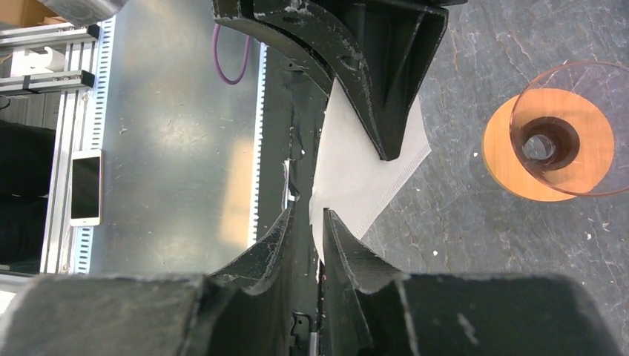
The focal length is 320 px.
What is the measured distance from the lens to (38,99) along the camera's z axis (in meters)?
0.81

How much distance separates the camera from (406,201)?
501 mm

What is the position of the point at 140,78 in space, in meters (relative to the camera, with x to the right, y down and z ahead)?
(-0.352, -0.203, 0.646)

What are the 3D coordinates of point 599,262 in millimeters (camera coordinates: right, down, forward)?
(391, 115, 433)

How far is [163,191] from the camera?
23.90 inches

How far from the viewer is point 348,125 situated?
161 mm

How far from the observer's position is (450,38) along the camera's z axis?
0.51 m

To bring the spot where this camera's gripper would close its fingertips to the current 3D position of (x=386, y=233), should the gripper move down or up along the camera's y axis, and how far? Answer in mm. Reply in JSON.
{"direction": "down", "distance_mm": 69}

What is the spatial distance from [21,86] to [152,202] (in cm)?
41.9

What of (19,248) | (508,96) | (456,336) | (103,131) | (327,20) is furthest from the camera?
(19,248)

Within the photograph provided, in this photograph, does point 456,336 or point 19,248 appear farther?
point 19,248

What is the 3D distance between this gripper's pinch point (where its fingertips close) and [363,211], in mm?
52

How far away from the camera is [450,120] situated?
496 mm

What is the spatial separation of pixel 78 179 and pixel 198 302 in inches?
30.63

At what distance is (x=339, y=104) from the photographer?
15.2 centimetres

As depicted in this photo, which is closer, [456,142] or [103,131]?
[456,142]

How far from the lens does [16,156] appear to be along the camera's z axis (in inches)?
29.42

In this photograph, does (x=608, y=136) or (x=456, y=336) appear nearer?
(x=456, y=336)

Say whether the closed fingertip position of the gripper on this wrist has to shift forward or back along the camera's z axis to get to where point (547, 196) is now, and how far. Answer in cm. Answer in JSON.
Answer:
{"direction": "forward", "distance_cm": 17.6}

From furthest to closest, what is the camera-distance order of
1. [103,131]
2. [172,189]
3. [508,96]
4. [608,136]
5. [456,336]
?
[103,131] → [172,189] → [508,96] → [608,136] → [456,336]

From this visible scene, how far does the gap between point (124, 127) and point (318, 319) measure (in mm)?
527

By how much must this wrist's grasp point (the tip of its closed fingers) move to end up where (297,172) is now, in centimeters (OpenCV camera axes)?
(-2.6, -2.8, 39.7)

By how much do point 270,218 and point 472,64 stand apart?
16.13 inches

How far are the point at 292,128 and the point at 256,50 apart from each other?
0.17m

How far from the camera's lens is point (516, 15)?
487mm

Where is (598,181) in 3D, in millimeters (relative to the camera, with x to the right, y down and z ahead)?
(287, 3, 318)

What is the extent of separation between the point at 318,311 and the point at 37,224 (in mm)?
769
